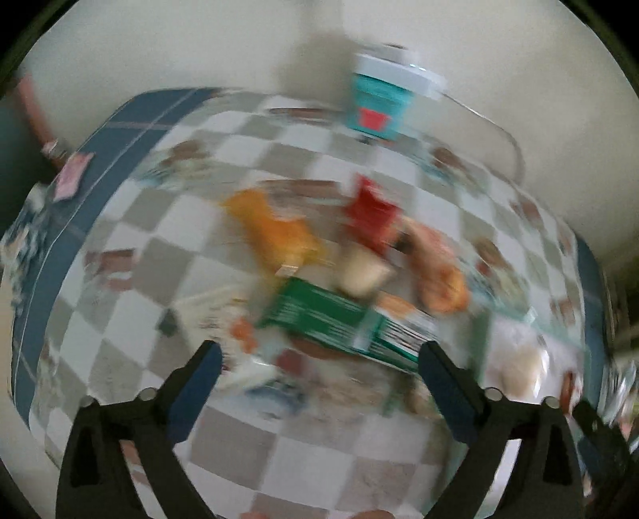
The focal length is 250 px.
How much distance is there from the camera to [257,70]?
311 millimetres

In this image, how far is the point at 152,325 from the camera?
0.19 metres

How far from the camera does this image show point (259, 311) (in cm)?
20.5

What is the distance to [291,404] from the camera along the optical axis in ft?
0.58

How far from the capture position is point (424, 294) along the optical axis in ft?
0.68

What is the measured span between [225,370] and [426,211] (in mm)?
269

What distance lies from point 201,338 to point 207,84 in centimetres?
48.4

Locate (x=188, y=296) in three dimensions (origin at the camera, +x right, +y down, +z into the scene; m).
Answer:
(-0.118, 0.021, 0.201)

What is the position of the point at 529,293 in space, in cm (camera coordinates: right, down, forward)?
(29.0, 2.6, 24.4)

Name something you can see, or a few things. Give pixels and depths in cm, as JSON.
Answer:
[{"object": "green packet", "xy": [320, 315], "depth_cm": 18.4}]

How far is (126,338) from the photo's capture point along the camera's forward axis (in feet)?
0.58

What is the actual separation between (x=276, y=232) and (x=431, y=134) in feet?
1.12

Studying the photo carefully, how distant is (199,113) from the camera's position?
310mm

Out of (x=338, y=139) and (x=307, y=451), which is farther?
(x=338, y=139)

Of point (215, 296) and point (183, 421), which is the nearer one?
point (183, 421)

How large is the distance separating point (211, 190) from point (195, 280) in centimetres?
10.9

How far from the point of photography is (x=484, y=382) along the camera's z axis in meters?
0.19

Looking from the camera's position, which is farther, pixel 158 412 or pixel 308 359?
pixel 308 359
